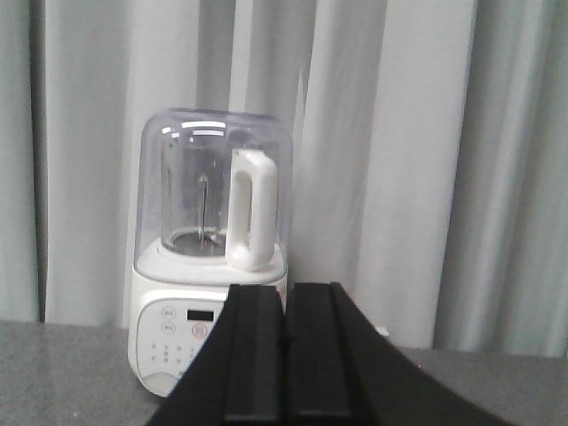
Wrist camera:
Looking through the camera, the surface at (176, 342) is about 20.3 inches away.
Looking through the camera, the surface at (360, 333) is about 3.5 inches away.
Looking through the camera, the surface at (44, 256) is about 27.9 inches away.
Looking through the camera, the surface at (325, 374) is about 3.1 inches away.
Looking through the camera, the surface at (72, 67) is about 24.9 inches away.
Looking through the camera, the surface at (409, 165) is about 26.9 inches away.
